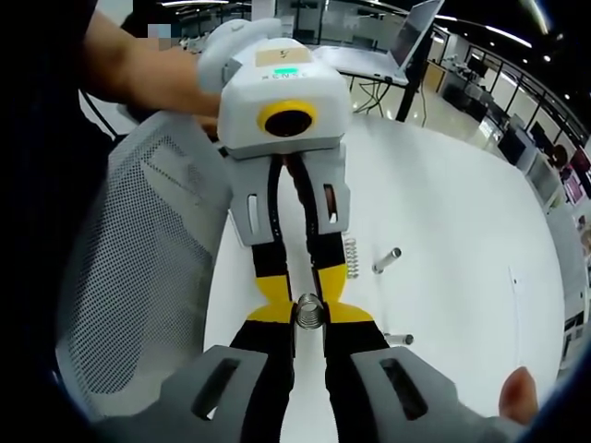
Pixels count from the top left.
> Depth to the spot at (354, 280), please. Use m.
0.233 m, roughly.
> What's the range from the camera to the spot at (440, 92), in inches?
Close to 120.0 in.
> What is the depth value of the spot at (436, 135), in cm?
It's roughly 45.6 cm from the lens.
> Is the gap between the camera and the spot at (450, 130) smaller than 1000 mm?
No.
